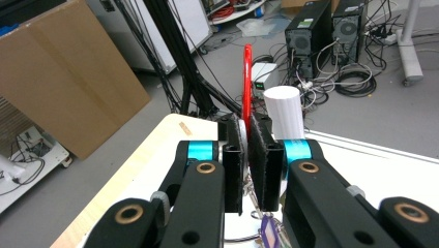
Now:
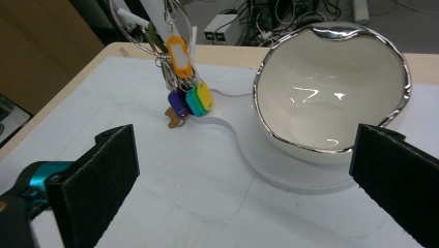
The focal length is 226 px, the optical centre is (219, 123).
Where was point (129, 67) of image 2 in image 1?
hidden
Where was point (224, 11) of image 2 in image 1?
[259, 57]
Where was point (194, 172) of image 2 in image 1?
out of view
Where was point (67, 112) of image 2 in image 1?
hidden
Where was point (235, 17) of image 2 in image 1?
[274, 66]
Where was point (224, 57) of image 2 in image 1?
hidden
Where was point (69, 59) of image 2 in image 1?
[111, 100]
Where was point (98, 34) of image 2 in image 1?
[137, 73]
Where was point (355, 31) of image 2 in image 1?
out of view
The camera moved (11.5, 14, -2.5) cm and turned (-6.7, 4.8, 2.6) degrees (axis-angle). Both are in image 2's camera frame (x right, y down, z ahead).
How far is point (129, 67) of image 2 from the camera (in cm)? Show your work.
Same point in image 1: hidden, so can't triangulate
Depth by eye ≈ 49.4 cm
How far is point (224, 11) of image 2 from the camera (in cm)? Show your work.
Same point in image 1: (259, 57)
Lens distortion: small
Without the rotation = (259, 57) rotated by (6.7, -4.8, -2.6) degrees = (237, 27)
Disparity in y = 27 - 11 = 16 px
Pixels from centre = 27 - 123 = -96 px
Depth = (focal length × move down - pixels from centre × move ahead) / disparity = (226 × 14 - (-96) × (-2.5)) / 16 = (3164 - 240) / 16 = 2924 / 16 = 182.8 cm
